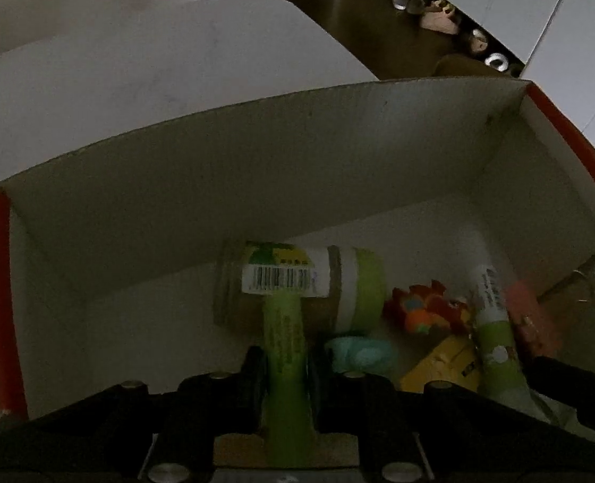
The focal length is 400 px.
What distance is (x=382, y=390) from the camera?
92 mm

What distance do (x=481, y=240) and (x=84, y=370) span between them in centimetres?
25.5

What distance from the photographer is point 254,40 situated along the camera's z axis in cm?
35.1

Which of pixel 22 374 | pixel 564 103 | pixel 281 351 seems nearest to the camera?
pixel 22 374

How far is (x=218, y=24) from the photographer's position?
36.1 centimetres

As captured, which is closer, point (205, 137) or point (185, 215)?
point (205, 137)

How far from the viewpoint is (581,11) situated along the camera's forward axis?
3.673 feet

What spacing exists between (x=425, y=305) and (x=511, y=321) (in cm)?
4.9

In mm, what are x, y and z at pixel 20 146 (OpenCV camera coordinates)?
(-221, -80, 257)

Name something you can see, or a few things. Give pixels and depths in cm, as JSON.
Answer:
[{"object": "yellow box", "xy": [443, 363], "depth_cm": 17.4}, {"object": "white table", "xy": [130, 83], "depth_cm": 30.2}, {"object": "pink box", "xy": [528, 316], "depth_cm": 18.9}, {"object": "green-and-white tube", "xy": [492, 332], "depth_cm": 16.8}, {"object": "green lid", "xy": [370, 290], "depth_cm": 17.6}, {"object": "slim green tube", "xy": [284, 332], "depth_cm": 14.2}]

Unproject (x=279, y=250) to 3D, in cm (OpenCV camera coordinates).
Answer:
(-0.8, 0.4, 18.4)

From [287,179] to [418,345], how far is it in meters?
0.11

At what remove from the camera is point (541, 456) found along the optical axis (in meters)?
0.06

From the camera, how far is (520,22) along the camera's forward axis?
1440 millimetres

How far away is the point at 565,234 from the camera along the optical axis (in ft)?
0.63

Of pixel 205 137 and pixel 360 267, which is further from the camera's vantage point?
pixel 360 267

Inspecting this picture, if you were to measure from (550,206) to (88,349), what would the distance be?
270 millimetres

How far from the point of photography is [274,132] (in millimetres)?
160
